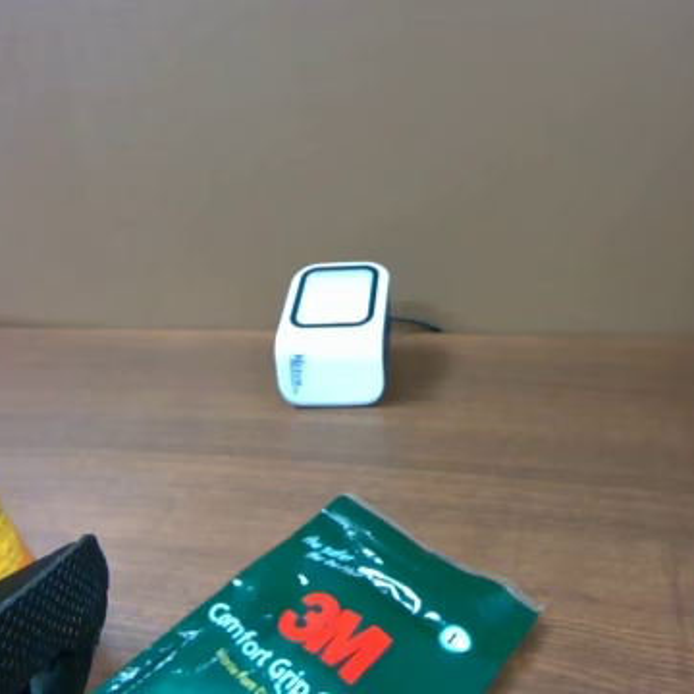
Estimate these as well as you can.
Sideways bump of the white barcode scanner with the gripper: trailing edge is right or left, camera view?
right
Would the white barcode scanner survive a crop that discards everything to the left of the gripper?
no
